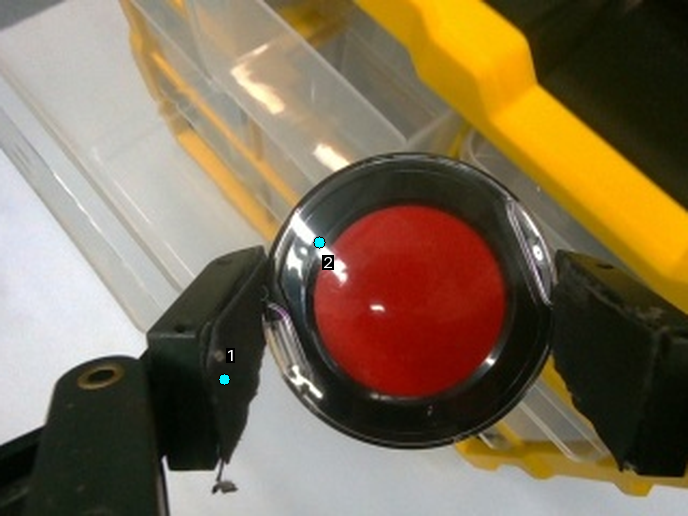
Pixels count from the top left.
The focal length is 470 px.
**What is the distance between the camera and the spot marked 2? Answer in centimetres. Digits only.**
8.6

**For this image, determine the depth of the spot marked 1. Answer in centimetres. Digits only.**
7.4

